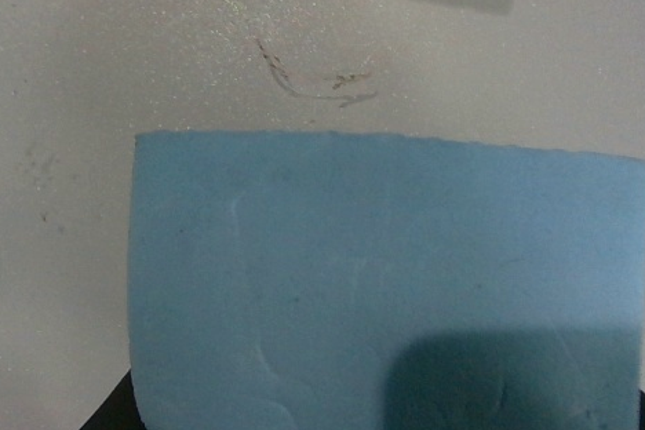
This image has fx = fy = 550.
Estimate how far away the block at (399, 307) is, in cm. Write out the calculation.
True size ≈ 5.8 cm
Edge pixels: (130, 307), (642, 307)
Size in the image = 642 - 130 = 512 px
Depth = focal length * true size / size in the image = 550 * 5.8 / 512 = 6.2 cm
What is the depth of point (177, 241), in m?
0.06
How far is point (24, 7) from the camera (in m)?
0.17
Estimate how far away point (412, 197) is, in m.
0.06
